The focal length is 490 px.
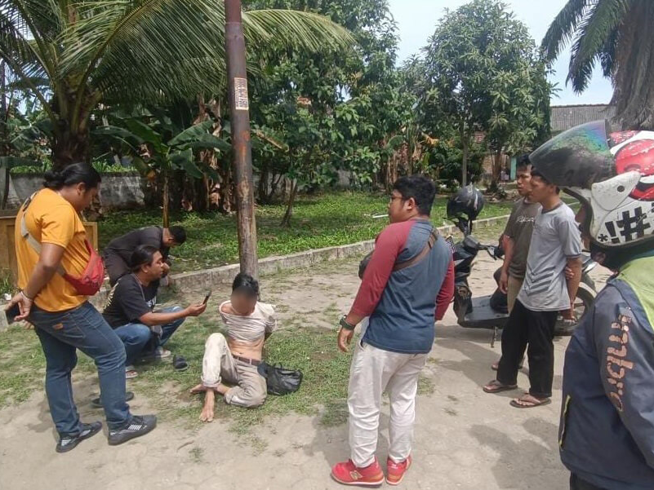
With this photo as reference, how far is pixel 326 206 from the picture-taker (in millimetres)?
14020

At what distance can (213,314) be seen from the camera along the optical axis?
538 centimetres

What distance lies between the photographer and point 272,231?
9.51m

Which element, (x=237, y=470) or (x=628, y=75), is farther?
(x=628, y=75)

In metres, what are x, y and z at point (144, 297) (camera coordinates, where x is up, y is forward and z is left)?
(-0.37, 3.57, 1.31)

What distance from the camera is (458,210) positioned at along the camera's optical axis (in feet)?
16.0

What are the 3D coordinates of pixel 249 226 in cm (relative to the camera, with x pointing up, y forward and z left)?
(13, 342, 53)

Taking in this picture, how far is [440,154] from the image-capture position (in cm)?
1980

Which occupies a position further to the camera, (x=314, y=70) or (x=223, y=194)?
(x=223, y=194)

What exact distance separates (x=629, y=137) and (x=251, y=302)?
2483 mm

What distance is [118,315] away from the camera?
3.75m

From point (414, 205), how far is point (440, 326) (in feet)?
9.94

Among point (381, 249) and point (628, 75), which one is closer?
point (381, 249)

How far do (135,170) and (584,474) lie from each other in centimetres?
1264

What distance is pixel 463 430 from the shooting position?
3.08m

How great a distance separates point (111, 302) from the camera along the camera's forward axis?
374cm

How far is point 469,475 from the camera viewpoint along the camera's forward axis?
2632 millimetres

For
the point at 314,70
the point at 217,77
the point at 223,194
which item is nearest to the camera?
the point at 217,77

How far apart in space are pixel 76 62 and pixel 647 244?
5559mm

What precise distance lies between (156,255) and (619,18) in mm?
16037

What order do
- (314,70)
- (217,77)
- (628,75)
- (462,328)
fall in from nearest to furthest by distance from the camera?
(462,328) < (217,77) < (314,70) < (628,75)

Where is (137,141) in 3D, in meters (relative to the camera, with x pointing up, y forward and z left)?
(1.71, 8.25, 3.12)

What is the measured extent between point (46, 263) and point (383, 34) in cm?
854
